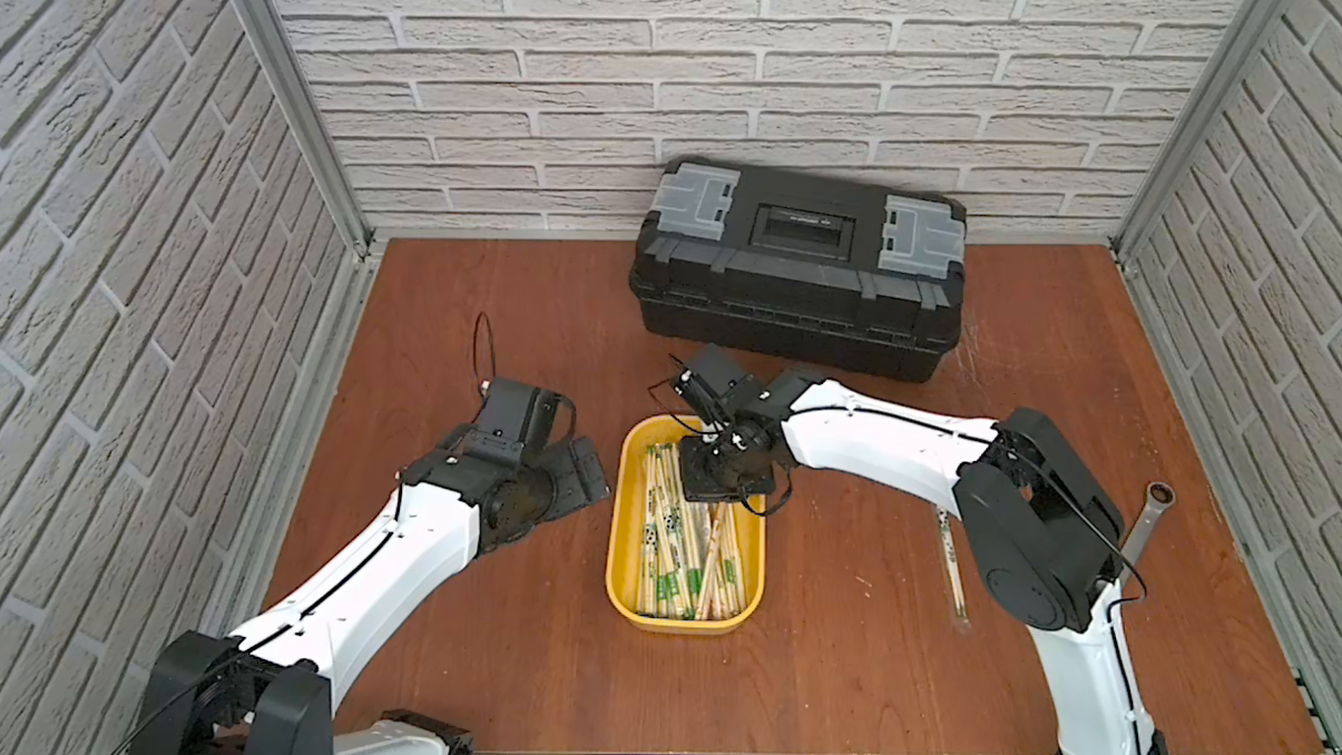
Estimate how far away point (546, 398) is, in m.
0.710
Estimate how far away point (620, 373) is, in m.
1.086
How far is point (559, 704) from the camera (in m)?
0.819
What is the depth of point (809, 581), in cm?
90.3
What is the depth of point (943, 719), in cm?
81.3
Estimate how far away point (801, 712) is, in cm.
81.9
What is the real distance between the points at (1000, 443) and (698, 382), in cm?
29.8
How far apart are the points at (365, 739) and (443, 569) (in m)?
0.142
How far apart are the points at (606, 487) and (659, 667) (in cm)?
20.6
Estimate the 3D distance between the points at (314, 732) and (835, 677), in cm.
56.0
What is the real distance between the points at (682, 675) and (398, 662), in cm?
29.8
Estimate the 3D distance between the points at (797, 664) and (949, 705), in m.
0.157
